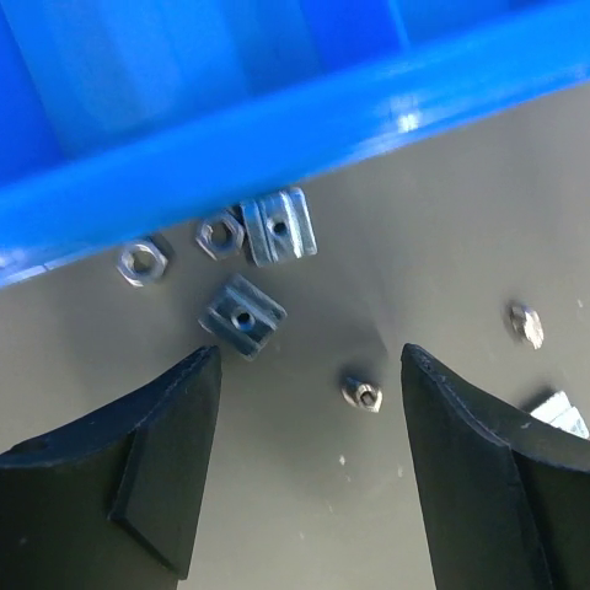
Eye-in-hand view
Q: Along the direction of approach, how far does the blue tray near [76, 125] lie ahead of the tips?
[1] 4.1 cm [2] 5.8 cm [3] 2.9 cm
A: [1] 4.1 cm
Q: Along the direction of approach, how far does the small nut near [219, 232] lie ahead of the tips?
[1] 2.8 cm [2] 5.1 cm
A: [1] 2.8 cm
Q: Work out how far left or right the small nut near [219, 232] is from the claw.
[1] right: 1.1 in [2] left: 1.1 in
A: [2] left: 1.1 in
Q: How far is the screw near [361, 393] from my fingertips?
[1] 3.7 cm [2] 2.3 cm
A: [2] 2.3 cm
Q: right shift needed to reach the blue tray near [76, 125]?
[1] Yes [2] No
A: [2] No
